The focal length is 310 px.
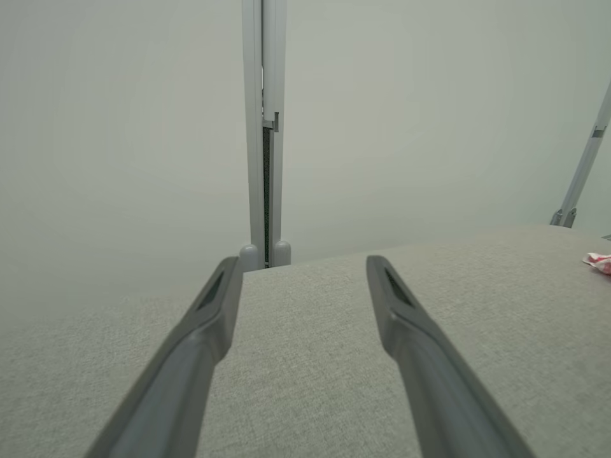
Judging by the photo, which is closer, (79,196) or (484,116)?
(79,196)

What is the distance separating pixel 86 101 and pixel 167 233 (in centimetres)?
24.5

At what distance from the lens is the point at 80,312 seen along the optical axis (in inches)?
10.99

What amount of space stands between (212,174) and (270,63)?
21.9 centimetres

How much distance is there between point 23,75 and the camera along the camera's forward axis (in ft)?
1.419

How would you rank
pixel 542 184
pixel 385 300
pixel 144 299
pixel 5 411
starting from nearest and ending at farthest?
pixel 385 300 < pixel 5 411 < pixel 144 299 < pixel 542 184

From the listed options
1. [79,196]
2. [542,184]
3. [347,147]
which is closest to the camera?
[79,196]

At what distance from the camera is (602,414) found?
184mm

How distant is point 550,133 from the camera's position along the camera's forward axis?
0.883 metres

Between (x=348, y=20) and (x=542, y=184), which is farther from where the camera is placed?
(x=542, y=184)

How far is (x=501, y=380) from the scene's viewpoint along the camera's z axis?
207 mm

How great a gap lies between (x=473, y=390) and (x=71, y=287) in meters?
0.691

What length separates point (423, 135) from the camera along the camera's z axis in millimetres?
724

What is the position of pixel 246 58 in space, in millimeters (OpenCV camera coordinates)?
(-98, -286, 535)

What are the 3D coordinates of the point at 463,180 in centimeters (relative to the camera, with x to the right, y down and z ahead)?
(42.5, -12.8, 83.0)

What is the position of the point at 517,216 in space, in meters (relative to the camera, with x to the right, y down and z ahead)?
(0.686, -0.040, 0.983)

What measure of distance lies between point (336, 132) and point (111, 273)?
51.5 centimetres

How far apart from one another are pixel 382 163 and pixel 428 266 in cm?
39.9

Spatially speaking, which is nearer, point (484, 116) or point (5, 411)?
point (5, 411)

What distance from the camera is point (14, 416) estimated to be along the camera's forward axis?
0.175 m

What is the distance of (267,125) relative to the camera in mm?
596

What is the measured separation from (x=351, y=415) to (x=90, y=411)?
15.7 centimetres

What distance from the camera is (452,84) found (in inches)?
27.47
